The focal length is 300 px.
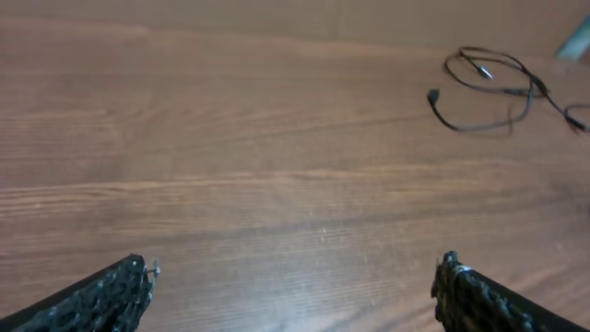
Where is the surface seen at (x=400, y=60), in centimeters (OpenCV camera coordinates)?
(22.2, -22.5, 63.4)

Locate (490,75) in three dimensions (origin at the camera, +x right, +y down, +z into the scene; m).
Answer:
(0.431, -0.202, 0.656)

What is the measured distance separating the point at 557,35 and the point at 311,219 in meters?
0.92

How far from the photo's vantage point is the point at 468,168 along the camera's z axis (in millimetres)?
423

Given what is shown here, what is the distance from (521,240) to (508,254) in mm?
34

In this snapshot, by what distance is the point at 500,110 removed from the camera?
1.840 feet

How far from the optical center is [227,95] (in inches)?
17.36

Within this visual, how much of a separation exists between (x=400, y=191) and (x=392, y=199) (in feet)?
0.07

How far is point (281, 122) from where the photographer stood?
1.379 ft

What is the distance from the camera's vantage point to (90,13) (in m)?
0.52

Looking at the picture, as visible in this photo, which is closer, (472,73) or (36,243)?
(36,243)

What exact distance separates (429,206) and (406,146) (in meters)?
0.10

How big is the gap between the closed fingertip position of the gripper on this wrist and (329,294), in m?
0.19

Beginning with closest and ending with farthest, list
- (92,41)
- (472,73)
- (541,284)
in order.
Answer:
(541,284)
(92,41)
(472,73)

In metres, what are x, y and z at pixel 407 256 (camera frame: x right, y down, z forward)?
(0.114, 0.093, 0.306)

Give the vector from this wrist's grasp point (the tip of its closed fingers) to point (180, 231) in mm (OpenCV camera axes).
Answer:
(-108, 28, 186)

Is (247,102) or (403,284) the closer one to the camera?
(403,284)

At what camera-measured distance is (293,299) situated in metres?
0.26

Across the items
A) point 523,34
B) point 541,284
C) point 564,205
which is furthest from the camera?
point 523,34

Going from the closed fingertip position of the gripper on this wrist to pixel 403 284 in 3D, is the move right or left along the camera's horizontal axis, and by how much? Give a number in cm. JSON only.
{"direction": "right", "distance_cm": 10.3}

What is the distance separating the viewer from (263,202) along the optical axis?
32.1cm

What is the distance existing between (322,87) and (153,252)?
1.185 feet

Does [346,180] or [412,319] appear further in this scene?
[346,180]

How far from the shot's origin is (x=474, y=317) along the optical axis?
78 millimetres

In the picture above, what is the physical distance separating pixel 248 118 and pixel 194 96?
0.09 m

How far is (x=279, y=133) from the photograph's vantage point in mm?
402

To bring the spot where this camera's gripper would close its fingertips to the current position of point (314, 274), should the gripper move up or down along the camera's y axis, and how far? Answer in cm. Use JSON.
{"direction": "down", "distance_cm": 6.6}
